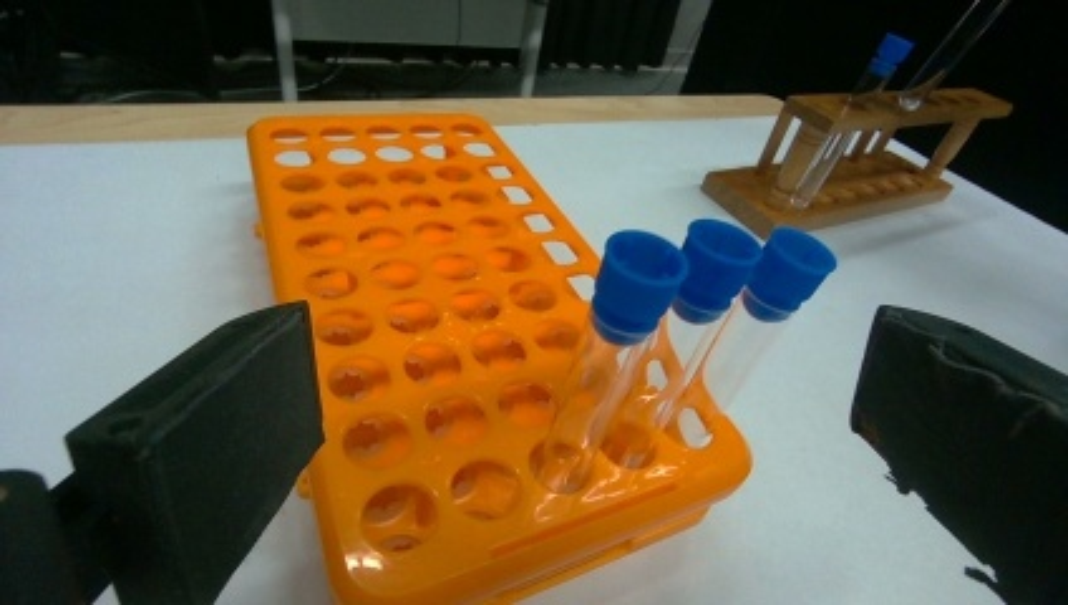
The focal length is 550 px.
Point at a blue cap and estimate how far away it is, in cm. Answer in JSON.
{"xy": [643, 270], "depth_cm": 10.7}
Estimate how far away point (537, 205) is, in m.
0.253
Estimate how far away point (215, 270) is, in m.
0.251
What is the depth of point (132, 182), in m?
0.289
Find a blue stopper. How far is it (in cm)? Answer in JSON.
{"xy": [794, 265], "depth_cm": 12.4}
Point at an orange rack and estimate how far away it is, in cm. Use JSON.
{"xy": [434, 258], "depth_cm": 21.1}
